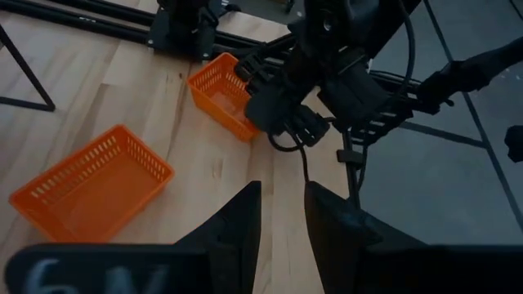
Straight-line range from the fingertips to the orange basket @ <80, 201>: 37.4 cm.
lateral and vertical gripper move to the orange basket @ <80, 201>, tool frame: Left 26.7 cm, then down 13.8 cm.
